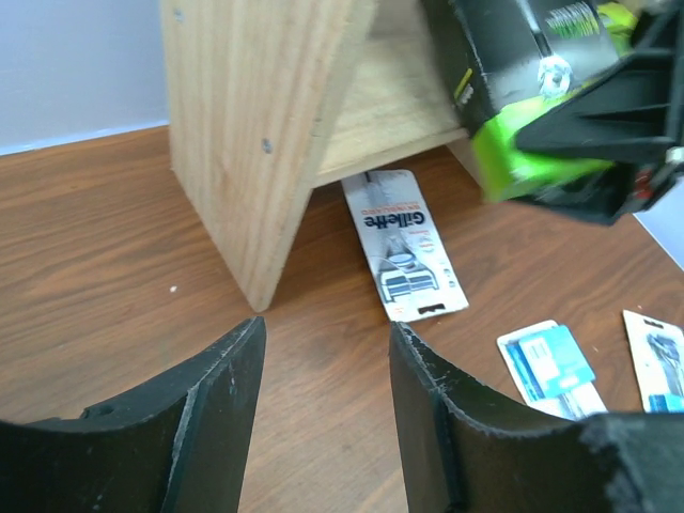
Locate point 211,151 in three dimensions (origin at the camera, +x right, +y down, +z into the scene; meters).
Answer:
(-0.114, -0.090, 0.344)

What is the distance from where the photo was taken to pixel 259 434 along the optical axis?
36.9 cm

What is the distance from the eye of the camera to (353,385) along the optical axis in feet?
1.367

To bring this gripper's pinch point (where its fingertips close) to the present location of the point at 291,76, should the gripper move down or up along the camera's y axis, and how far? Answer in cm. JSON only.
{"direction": "up", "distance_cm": 11.6}

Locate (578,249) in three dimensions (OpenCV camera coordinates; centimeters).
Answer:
(34.3, -1.6, 61.7)

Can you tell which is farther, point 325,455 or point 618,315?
point 618,315

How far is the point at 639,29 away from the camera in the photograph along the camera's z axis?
306mm

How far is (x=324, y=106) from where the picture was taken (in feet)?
0.652

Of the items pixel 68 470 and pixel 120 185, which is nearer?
pixel 68 470

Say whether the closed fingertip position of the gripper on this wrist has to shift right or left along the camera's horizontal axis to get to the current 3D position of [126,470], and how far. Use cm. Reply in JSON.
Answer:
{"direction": "left", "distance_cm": 2.1}

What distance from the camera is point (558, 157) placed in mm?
252

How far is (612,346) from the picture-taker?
54.5 centimetres

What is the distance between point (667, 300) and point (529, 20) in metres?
0.546

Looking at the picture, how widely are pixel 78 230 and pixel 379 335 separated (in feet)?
1.060

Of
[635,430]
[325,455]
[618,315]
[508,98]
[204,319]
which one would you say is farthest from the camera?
[618,315]

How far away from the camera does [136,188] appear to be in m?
0.447

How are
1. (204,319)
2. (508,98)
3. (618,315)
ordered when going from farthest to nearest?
(618,315)
(204,319)
(508,98)

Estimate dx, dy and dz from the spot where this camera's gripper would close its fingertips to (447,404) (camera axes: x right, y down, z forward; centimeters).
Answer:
(2.6, 0.2, -7.3)

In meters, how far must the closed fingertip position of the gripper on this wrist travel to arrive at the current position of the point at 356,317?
0.308

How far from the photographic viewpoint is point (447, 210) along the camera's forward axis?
0.573 m

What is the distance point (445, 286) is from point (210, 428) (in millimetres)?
421

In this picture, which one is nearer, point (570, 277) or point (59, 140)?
point (59, 140)

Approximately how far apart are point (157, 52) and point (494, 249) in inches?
18.22

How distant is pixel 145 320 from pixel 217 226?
110mm

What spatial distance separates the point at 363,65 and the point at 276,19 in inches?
5.02

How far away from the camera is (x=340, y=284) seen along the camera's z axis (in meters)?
0.467

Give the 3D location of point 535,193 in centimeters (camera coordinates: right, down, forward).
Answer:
(13.3, -4.7, 29.5)
